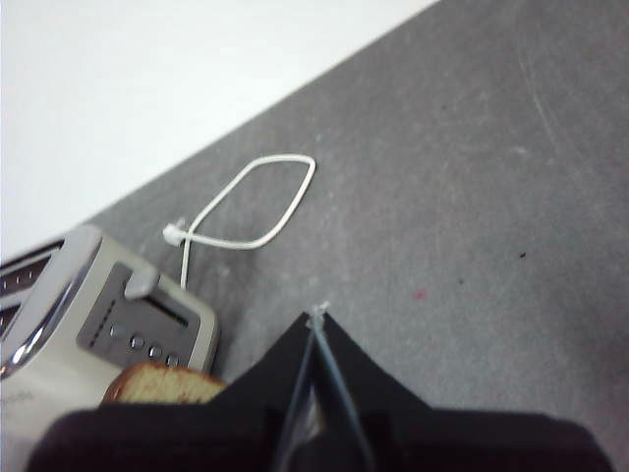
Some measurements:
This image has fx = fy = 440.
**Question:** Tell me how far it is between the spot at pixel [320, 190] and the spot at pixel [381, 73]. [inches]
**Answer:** 9.0 inches

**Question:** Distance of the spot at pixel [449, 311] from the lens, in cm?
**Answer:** 36.1 centimeters

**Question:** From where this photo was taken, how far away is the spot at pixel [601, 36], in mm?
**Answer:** 459 millimeters

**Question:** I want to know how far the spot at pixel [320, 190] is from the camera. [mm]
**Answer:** 565 millimeters

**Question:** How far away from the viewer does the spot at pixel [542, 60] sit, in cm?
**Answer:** 48.8 centimeters

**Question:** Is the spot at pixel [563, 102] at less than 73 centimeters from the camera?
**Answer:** yep

